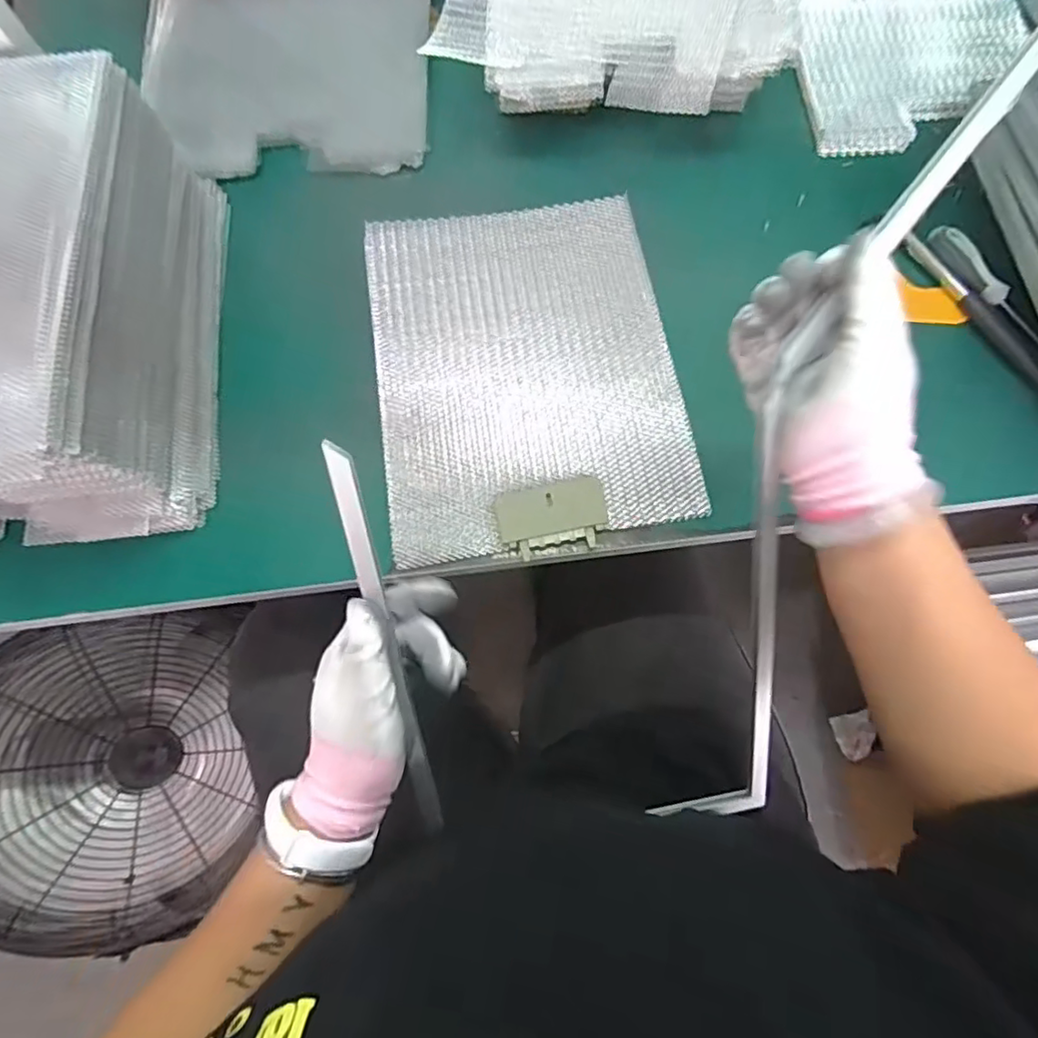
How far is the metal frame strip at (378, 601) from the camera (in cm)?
38.0
